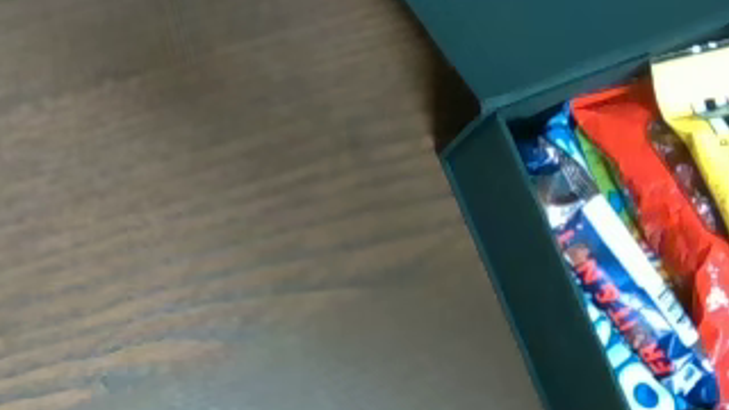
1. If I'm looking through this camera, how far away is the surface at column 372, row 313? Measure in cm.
36.5 centimeters from the camera.
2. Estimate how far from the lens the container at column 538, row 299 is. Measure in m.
The depth is 0.337 meters.
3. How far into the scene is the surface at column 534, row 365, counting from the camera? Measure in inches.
14.5 inches or so.
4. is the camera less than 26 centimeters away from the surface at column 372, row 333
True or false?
false
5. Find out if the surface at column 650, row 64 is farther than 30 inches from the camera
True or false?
false
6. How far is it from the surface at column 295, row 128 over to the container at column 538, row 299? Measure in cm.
Straight line: 14.3 centimeters.
